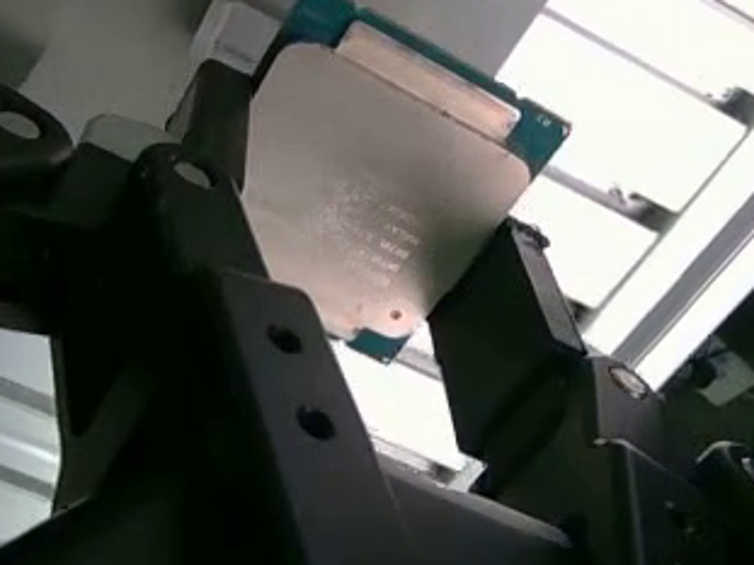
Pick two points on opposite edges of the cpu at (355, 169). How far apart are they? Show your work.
Actual span ≈ 4.4 cm
Opposite edges: (238, 95), (480, 248)
Apparent span = √((480 − 238)² + (248 − 95)²) = 286 px
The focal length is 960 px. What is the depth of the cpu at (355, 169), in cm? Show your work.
Distance = focal length × actual span / apparent span = 960 × 4.4 / 286 = 14.8 cm
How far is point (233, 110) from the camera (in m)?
0.132
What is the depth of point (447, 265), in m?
0.150
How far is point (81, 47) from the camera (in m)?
0.255
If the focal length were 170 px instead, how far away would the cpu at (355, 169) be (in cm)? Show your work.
Distance = focal length × actual span / apparent span = 170 × 4.4 / 286 = 2.6 cm
